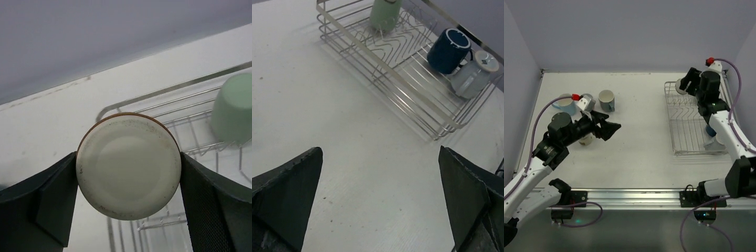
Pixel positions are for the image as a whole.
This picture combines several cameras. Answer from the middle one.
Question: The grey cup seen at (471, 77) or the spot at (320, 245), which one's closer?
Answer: The spot at (320, 245)

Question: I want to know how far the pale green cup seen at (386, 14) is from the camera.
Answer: 599 mm

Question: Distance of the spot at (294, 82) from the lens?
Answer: 500 mm

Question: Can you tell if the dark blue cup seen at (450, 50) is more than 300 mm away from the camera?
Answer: Yes

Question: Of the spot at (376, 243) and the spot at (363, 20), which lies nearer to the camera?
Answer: The spot at (376, 243)

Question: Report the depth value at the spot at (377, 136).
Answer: 490 mm

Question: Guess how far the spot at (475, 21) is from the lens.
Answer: 698 mm

